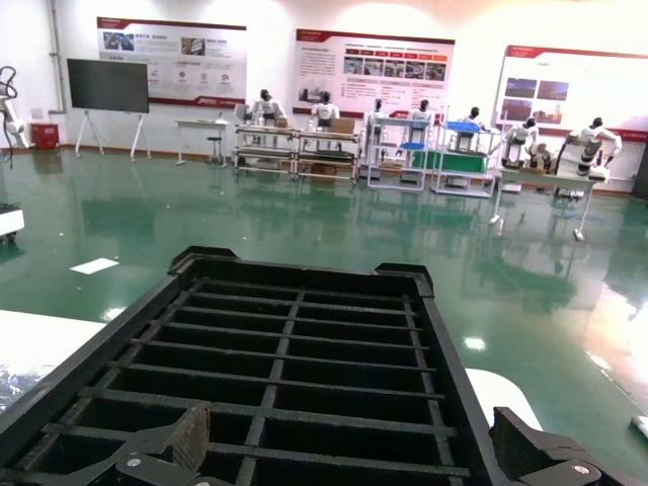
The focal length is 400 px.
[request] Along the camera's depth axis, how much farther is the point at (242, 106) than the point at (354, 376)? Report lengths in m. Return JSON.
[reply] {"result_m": 6.81}
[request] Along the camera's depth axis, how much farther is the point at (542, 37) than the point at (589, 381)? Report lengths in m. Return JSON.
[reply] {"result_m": 4.63}
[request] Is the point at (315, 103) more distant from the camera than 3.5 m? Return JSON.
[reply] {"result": true}
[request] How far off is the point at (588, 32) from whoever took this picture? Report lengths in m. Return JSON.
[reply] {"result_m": 6.42}
